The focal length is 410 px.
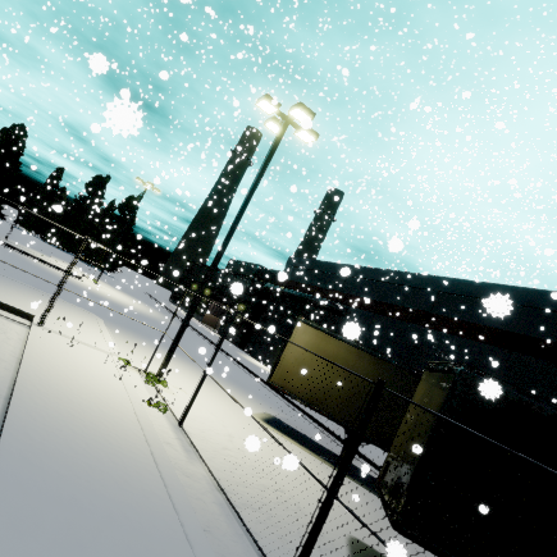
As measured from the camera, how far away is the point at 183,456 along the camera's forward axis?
8.16 metres

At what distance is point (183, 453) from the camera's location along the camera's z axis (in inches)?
326

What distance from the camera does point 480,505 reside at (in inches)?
263

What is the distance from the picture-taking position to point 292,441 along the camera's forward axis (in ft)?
49.3

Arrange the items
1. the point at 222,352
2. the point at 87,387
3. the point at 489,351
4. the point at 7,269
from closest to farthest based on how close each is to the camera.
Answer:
the point at 87,387 < the point at 7,269 < the point at 489,351 < the point at 222,352

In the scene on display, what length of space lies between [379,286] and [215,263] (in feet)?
68.2

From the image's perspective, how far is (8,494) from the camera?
4.16 meters

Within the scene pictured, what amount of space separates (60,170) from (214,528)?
65.2m

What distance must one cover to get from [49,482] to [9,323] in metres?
7.55

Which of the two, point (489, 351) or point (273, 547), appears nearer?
point (273, 547)

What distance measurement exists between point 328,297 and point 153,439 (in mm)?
28930

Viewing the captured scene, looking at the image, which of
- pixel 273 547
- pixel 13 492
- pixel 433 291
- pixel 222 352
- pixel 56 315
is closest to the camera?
pixel 13 492

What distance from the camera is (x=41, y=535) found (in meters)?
3.90

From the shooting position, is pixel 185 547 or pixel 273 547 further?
pixel 273 547

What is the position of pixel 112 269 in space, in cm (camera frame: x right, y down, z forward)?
(-2463, -130, 5759)

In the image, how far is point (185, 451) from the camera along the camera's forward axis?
8.45 m

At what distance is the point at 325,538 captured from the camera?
8.05m

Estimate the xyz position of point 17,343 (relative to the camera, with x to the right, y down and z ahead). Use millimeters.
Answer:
(-6397, 1603, 9321)

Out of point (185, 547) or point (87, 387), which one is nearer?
point (185, 547)

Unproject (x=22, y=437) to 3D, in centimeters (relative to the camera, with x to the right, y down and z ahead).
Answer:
(-358, 222, 536)

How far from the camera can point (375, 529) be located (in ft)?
34.4

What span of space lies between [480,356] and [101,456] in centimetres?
2223

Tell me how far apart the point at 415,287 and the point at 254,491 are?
76.1 feet
